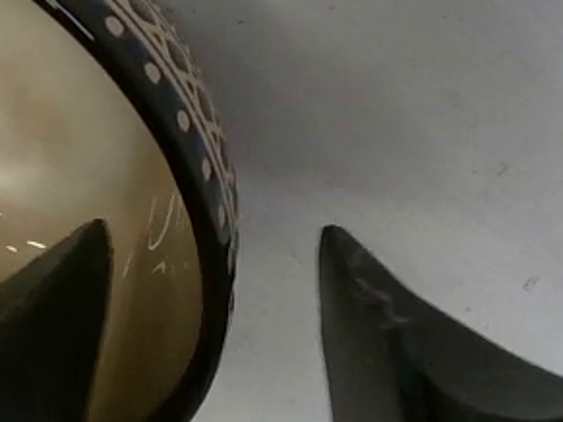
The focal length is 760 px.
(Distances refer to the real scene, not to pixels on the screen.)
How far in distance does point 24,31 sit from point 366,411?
0.348 ft

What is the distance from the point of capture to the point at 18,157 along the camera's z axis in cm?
17.0

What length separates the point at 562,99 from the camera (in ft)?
0.474

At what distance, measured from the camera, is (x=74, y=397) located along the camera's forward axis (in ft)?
0.395

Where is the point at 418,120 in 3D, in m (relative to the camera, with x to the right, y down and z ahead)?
(0.027, -0.018, 0.152)

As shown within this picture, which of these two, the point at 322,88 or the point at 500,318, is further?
the point at 500,318

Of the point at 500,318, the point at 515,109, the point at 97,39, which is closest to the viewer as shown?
the point at 97,39

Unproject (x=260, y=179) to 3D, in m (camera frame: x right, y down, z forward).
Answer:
(-0.005, -0.007, 0.165)

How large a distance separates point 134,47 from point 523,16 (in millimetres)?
78

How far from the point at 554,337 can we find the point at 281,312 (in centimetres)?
6.2

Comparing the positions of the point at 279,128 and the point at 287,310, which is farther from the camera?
the point at 287,310

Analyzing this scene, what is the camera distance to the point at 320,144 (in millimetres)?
158

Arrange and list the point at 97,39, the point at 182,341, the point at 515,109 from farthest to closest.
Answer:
1. the point at 515,109
2. the point at 182,341
3. the point at 97,39

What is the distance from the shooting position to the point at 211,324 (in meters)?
0.111

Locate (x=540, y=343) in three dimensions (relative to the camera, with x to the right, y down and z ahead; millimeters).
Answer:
(59, 30, 178)

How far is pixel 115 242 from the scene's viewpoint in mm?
160

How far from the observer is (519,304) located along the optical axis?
172 mm

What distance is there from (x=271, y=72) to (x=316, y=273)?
5.1 centimetres

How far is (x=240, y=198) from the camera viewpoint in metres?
0.168

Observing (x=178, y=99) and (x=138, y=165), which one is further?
(x=138, y=165)

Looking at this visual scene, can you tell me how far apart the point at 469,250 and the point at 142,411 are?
0.078 meters

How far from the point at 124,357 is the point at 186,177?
0.057 meters

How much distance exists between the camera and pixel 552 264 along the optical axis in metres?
0.165
